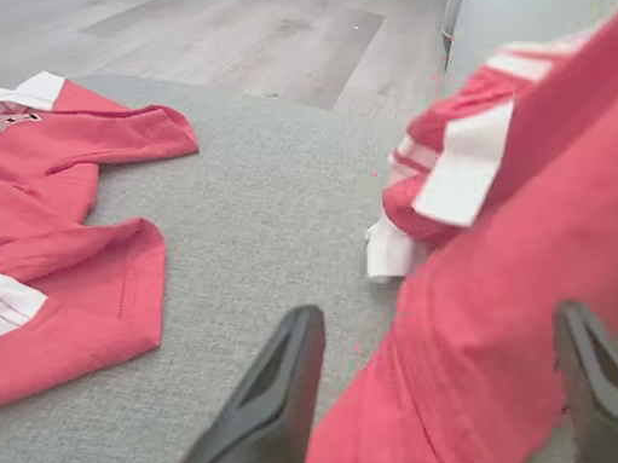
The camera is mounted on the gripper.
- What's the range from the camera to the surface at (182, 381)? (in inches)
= 9.5
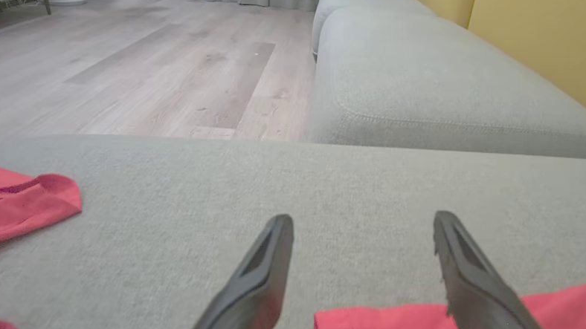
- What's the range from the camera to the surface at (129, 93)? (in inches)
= 61.1
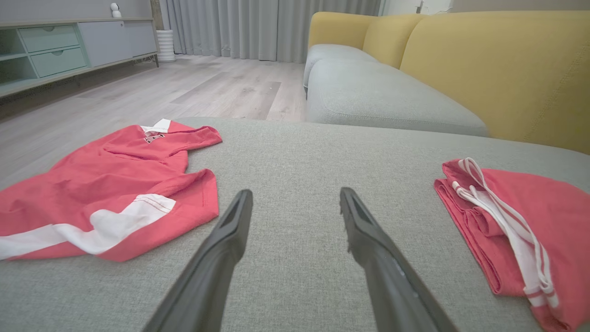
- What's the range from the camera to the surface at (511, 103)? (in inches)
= 26.5
